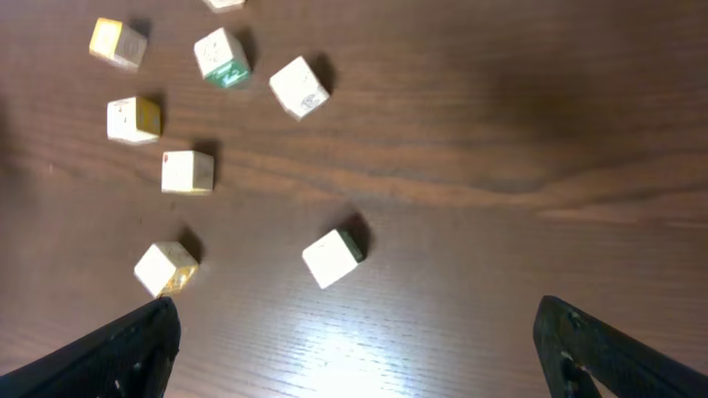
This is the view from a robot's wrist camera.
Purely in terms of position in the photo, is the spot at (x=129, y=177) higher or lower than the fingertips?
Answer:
higher
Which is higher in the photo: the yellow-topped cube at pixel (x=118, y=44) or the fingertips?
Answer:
the yellow-topped cube at pixel (x=118, y=44)
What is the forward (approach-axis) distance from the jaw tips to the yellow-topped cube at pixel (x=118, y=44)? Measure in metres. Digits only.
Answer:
0.272
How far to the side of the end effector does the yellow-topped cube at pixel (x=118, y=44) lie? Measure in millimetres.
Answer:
209 left
